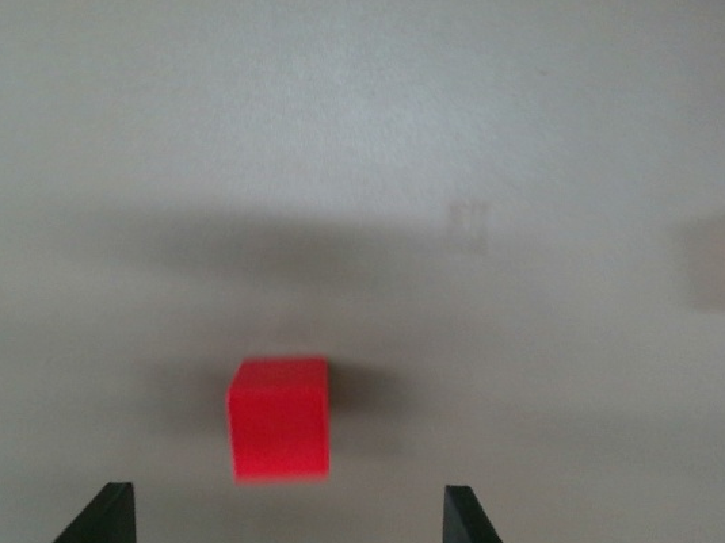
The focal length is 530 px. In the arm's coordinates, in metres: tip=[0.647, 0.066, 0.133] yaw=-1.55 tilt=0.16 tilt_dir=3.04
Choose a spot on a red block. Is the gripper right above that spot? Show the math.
Red block: pixel (279, 394)
Spot straight below the gripper: (305, 382)
Error right in the picture ≈ -0.012 m
Error up in the picture ≈ -0.004 m
Picture right, in the arm's axes = (cos(yaw), sin(yaw)) = (cos(-1.55), sin(-1.55)) = (0.021, -1.000)
Picture up, in the arm's axes = (-sin(yaw), cos(yaw)) = (1.000, 0.021)
Move = error right × picture right + error up × picture up = -0.012 × (0.021, -1.000) + (-0.004) × (1.000, 0.021) = (-0.004, 0.012) m
New position = tip + move = (0.647, 0.066) + (-0.004, 0.012) = (0.643, 0.078) m
Distance to move = √((-0.004)² + 0.012²) = 0.013 m
Lined up (within 0.02 m)? 0.013 < 0.02, so yes
